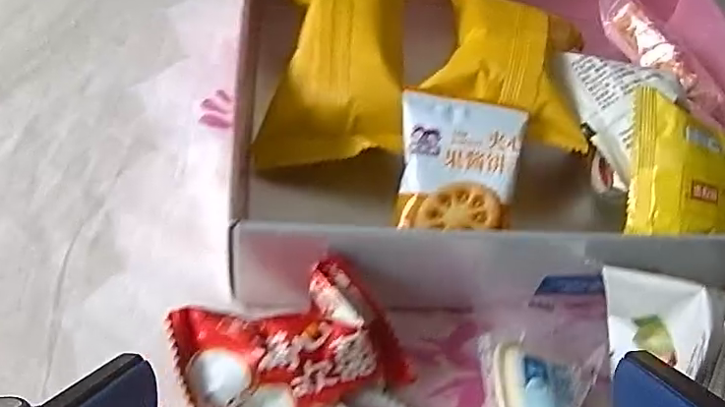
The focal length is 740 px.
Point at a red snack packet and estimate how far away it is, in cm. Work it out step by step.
Pixel: (252, 374)
Edge pixels: (186, 392), (377, 307)
Size in pixels = √((377 - 186)² + (392 - 307)²) = 209 px
Real size ≈ 6.7 cm
Depth = focal length × real size / size in pixels = 740 × 6.7 / 209 = 23.7 cm
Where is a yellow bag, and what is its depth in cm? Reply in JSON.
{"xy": [339, 94], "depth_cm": 29.3}
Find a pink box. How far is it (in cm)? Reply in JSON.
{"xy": [444, 263], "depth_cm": 24.7}
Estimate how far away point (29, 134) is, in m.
0.296
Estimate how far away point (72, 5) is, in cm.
35.5
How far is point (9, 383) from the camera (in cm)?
22.4
